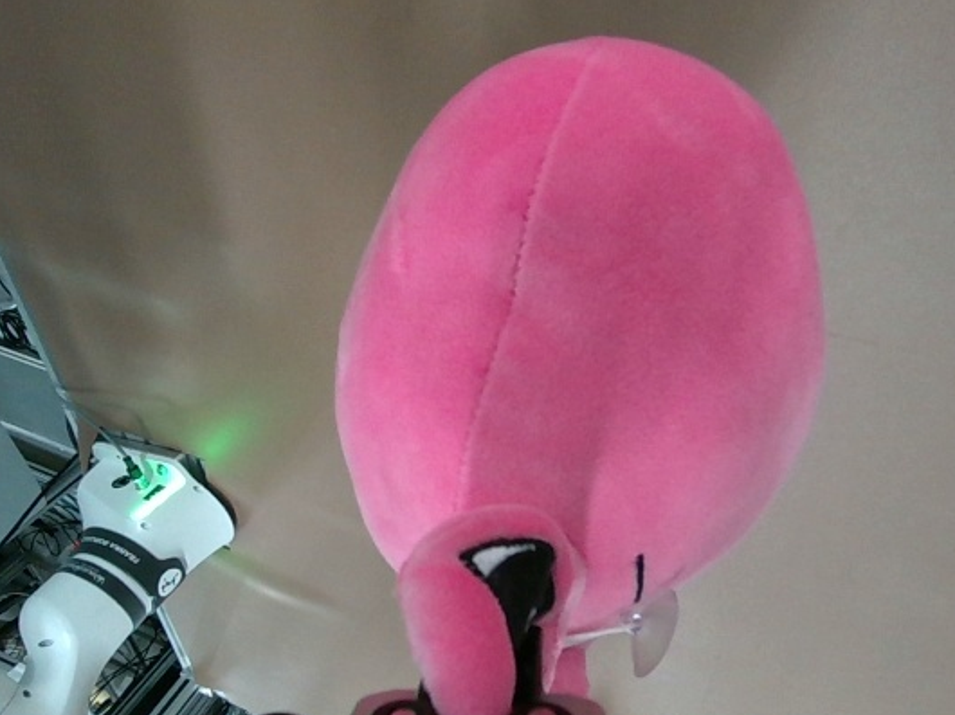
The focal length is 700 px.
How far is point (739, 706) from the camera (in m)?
0.800
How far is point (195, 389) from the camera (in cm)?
78.9
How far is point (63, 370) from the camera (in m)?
0.867
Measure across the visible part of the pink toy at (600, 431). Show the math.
True span ≈ 12.5 cm
Edges: (357, 491), (818, 379)
Apparent span = √((818 − 357)² + (491 − 379)²) = 474 px
